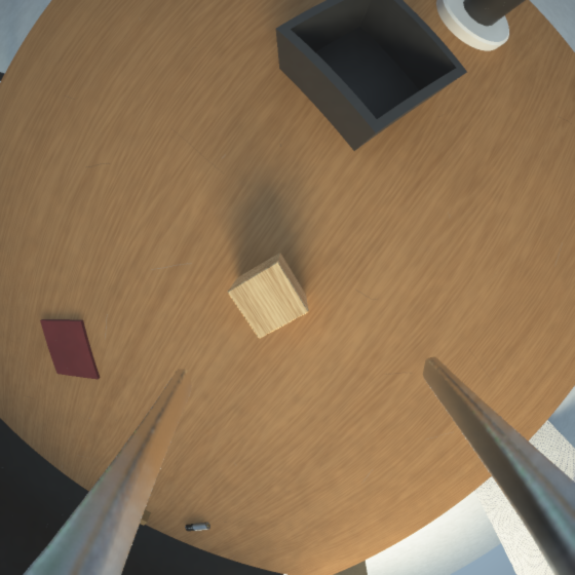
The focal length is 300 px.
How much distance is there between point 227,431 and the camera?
329mm

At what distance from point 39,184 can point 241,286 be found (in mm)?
284

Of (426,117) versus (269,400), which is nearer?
(426,117)

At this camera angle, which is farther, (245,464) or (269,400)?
(245,464)

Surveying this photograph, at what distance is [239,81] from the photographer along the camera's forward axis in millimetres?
227

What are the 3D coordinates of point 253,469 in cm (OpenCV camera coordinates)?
(-4.6, 24.6, 34.9)

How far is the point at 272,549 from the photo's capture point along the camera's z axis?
0.422 meters

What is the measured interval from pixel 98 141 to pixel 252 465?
1.414 feet

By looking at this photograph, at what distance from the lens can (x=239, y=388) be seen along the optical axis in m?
0.311

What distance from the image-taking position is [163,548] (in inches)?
19.43

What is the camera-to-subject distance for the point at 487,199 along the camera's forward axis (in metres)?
0.251

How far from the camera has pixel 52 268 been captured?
27.7 cm

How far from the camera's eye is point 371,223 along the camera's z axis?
26.2 centimetres

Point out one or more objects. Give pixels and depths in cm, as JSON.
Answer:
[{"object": "bin", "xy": [367, 61], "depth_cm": 21.6}, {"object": "tile", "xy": [70, 347], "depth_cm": 29.9}, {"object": "battery", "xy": [197, 527], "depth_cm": 38.6}, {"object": "cube", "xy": [269, 296], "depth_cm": 23.3}]

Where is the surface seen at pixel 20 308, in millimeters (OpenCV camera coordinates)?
(-369, 29, 293)

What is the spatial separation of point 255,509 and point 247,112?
1.739 ft

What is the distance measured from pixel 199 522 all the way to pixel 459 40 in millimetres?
788
